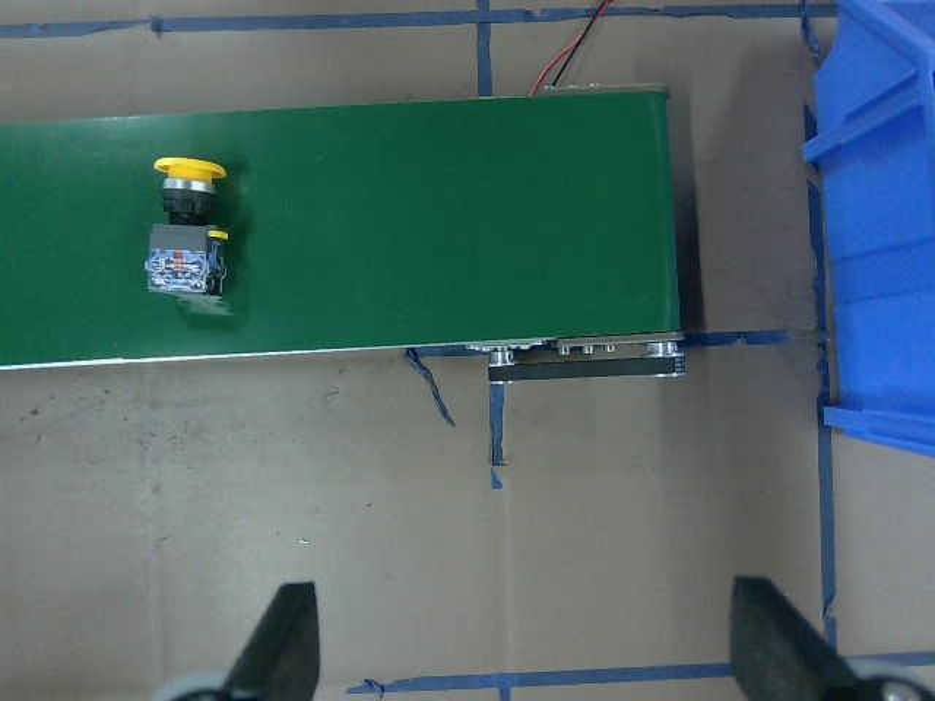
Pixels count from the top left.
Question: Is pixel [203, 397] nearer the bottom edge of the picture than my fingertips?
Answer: No.

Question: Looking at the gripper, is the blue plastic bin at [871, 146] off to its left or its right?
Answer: Right.

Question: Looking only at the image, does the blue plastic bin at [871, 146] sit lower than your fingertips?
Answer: No.

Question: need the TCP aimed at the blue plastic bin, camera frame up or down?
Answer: Up.

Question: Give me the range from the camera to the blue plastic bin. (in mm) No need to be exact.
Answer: About 421 millimetres.

